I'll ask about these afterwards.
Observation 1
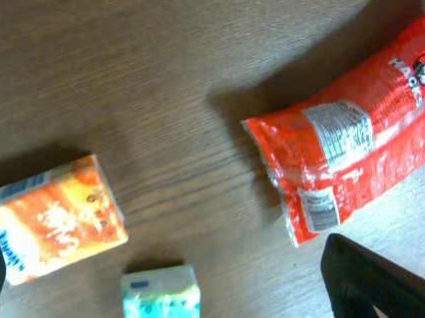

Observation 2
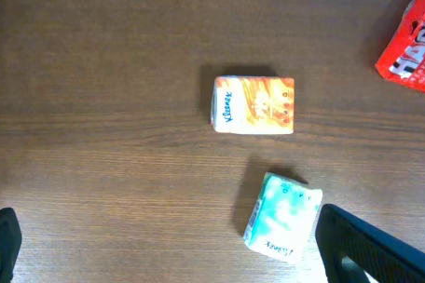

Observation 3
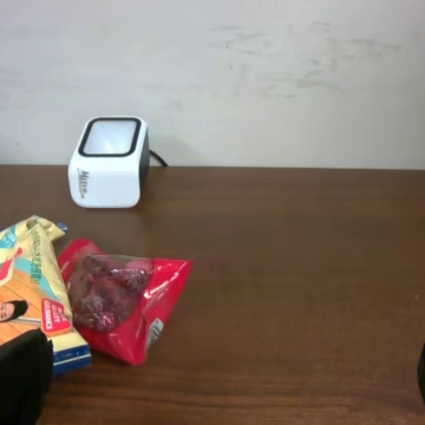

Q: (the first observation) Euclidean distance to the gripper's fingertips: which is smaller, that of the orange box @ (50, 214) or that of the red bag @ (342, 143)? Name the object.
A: the orange box
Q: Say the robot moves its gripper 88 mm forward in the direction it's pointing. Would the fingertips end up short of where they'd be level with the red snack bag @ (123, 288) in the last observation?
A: yep
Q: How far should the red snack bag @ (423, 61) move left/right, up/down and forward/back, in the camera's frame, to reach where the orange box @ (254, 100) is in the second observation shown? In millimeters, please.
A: left 166 mm, down 38 mm, back 1 mm
